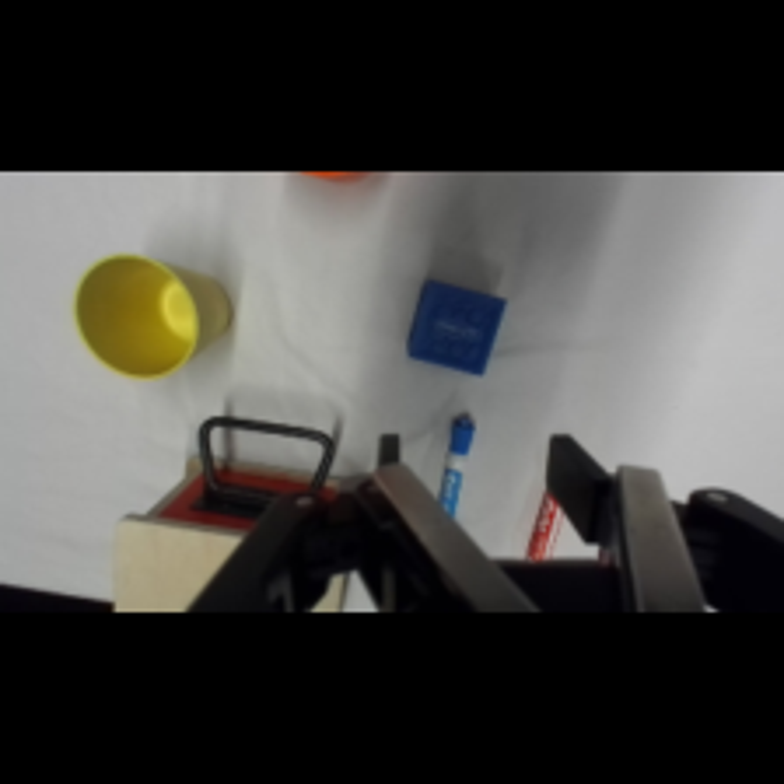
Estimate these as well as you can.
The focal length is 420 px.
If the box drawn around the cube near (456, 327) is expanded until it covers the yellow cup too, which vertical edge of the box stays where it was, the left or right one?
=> right
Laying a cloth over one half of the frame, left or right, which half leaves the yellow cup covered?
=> left
